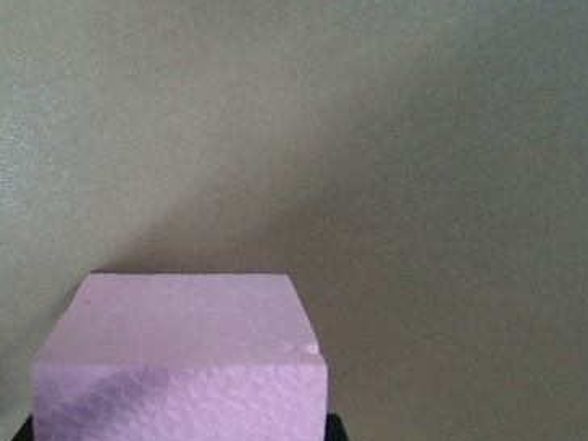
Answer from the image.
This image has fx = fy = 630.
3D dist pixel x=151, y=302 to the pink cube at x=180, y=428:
41 millimetres
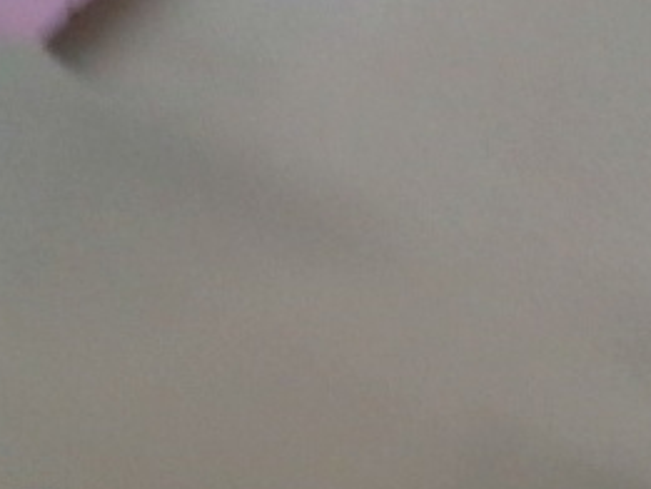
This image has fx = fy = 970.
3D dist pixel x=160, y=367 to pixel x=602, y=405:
176 millimetres
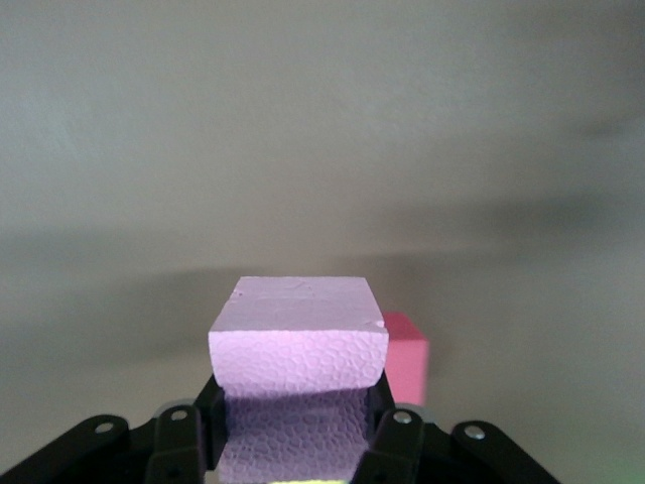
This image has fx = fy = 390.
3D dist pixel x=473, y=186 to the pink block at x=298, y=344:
257 millimetres
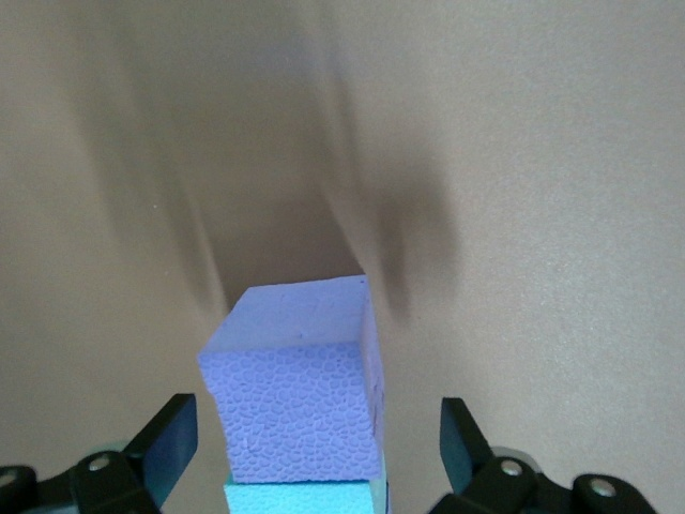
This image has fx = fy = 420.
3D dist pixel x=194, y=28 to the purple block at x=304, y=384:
148 millimetres
